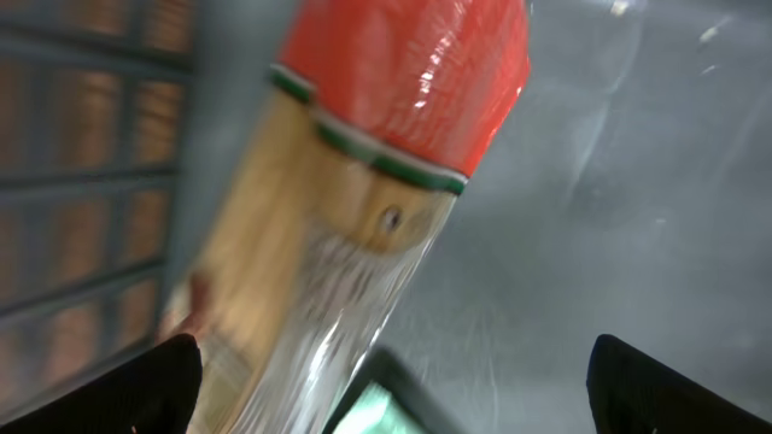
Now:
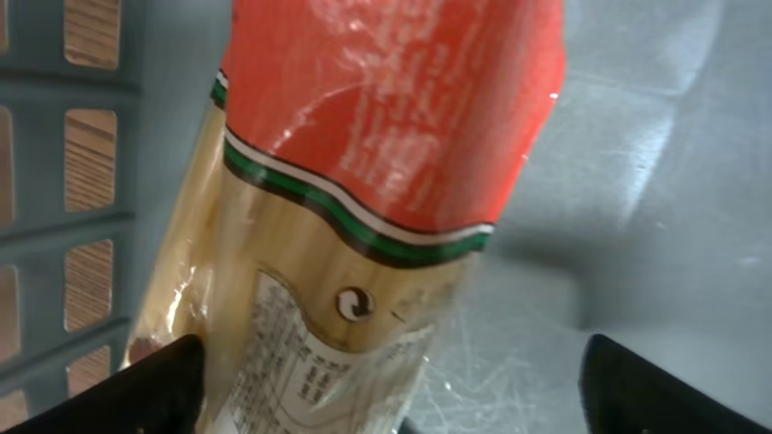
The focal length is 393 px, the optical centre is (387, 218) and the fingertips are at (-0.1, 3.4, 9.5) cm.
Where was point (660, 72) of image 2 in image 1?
[596, 78]
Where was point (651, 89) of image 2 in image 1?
[591, 90]
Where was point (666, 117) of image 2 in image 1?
[601, 110]
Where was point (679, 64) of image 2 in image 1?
[609, 73]
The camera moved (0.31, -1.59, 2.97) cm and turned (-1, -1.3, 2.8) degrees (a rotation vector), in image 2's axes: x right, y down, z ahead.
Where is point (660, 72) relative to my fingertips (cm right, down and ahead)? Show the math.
Same point in image 1: (596, 78)
Lens distortion: small
Without the rotation = (596, 78) rotated by (1, 1.3, -2.8) degrees = (602, 58)
Parallax in x = 602 − 660 = -58 px
Pixels from centre = 602 − 387 = 215 px
Depth = (focal length × move right − pixels from centre × move ahead) ÷ parallax = (393 × 0.31 − 215 × 2.97) ÷ (-58) = (121.83 − 638.55) ÷ (-58) = -516.72 ÷ (-58) = 8.9 cm
Right of the camera = (x − centre x) × depth ÷ focal length = (660 − 387) × 8.9 ÷ 393 = 6.2 cm
Down from the camera = (y − centre y) × depth ÷ focal length = (72 − 218) × 8.9 ÷ 393 = -3.3 cm
Offset = (right, down, depth) − fingertips = (6.2, -3.3, 8.9) − (-0.1, 3.4, 9.5) = (6.3, -6.7, -0.6) cm
If I closed now, would that point be between the fingertips? no
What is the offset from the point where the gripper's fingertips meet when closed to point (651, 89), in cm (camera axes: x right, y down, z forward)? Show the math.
Same point in image 1: (591, 90)
Lens distortion: small
Without the rotation = (591, 90) rotated by (1, 1.3, -2.8) degrees = (597, 71)
Parallax in x = 597 − 651 = -54 px
Pixels from centre = 597 − 387 = 210 px
Depth = (focal length × move right − pixels from centre × move ahead) ÷ parallax = (393 × 0.31 − 210 × 2.97) ÷ (-54) = (121.83 − 623.7) ÷ (-54) = -501.87 ÷ (-54) = 9.3 cm
Right of the camera = (x − centre x) × depth ÷ focal length = (651 − 387) × 9.3 ÷ 393 = 6.2 cm
Down from the camera = (y − centre y) × depth ÷ focal length = (89 − 218) × 9.3 ÷ 393 = -3.1 cm
Offset = (right, down, depth) − fingertips = (6.2, -3.1, 9.3) − (-0.1, 3.4, 9.5) = (6.3, -6.5, -0.2) cm
If I closed now, would that point be between the fingertips? no
